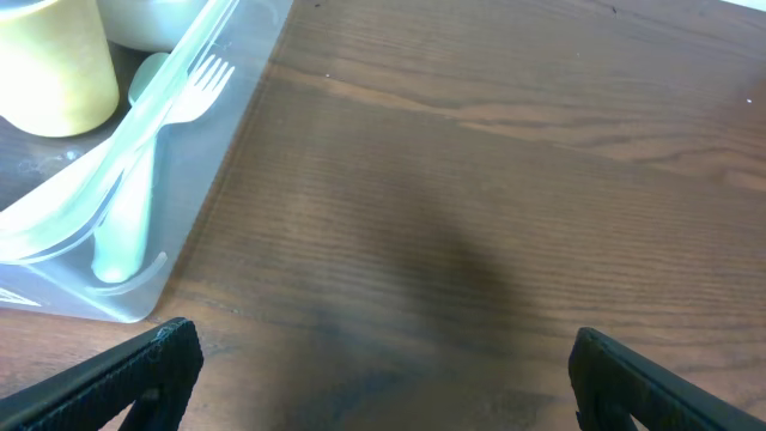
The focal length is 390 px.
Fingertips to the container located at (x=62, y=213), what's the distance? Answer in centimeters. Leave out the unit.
12.2
